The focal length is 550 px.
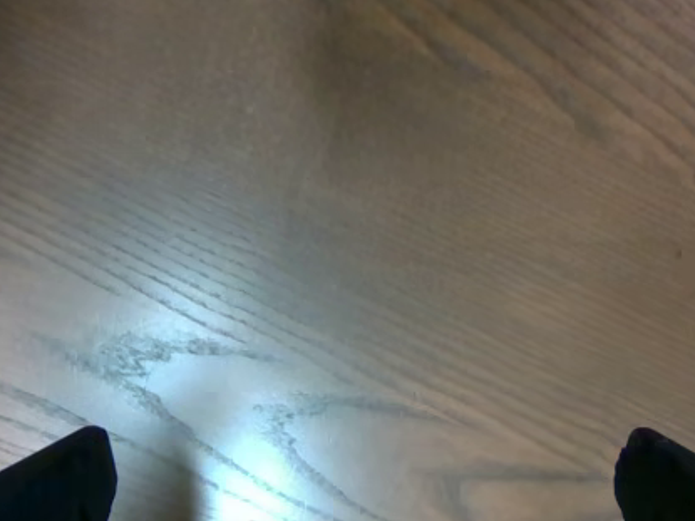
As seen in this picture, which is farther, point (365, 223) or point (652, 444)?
point (365, 223)

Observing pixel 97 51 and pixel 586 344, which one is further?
pixel 586 344

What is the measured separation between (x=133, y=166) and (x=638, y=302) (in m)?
0.297

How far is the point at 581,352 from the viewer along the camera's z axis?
0.323m

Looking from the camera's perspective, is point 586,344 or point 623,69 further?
point 586,344

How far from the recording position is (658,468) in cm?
8.0

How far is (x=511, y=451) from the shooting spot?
0.330 m

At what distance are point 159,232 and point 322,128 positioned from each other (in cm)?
10.2

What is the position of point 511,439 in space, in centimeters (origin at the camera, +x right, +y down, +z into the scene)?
(10.1, 11.0, 32.9)

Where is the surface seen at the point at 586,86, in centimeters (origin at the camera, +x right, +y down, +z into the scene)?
(13.3, -9.6, 29.6)

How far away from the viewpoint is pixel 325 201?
11.61 inches

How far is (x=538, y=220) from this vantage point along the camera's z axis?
30.7 cm

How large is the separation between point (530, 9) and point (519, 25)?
1.0 cm

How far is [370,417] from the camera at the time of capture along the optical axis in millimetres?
319

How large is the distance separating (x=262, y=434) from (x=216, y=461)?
0.100 ft

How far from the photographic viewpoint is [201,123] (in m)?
0.283

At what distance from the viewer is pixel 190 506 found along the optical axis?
318mm

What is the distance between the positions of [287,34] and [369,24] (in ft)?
0.140

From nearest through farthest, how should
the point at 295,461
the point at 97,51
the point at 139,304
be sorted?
the point at 97,51 < the point at 139,304 < the point at 295,461

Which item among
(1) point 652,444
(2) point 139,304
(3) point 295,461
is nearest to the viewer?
(1) point 652,444

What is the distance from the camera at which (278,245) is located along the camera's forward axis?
29.7cm

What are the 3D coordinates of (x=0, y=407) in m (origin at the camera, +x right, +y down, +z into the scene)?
(-0.189, 0.080, 0.299)

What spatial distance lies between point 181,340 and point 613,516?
29.5cm
